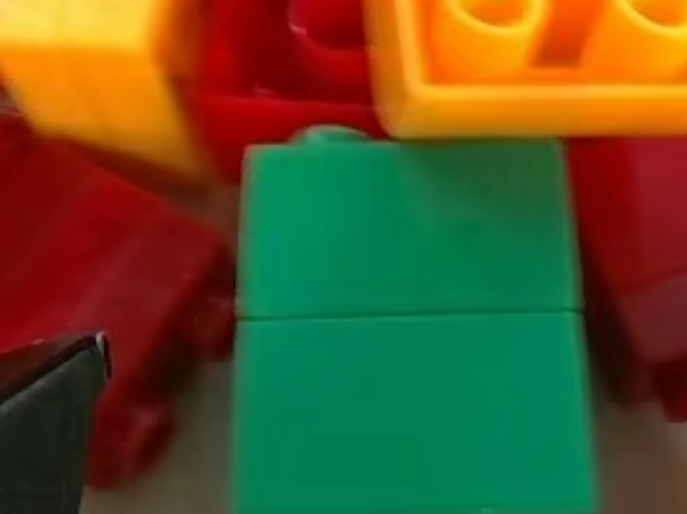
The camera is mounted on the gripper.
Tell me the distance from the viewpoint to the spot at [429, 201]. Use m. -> About 0.100m
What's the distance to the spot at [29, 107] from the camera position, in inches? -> About 4.6in
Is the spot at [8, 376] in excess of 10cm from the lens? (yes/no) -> No
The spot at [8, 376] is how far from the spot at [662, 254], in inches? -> About 2.7in
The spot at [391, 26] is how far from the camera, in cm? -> About 9.8cm
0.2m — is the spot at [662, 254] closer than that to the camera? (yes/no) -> Yes
